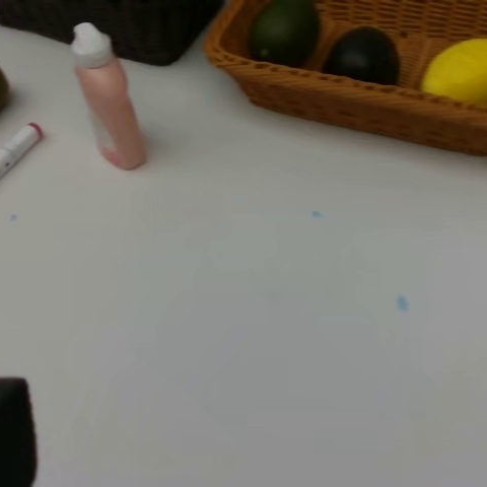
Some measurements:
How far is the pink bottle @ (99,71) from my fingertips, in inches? About 15.7 in.
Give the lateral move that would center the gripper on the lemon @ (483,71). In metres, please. 0.176 m to the right.
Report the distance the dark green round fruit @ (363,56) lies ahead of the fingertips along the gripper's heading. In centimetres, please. About 41.3 cm.
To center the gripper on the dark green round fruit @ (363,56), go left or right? Right.
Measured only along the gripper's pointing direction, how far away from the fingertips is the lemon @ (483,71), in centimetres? About 38.3 cm.
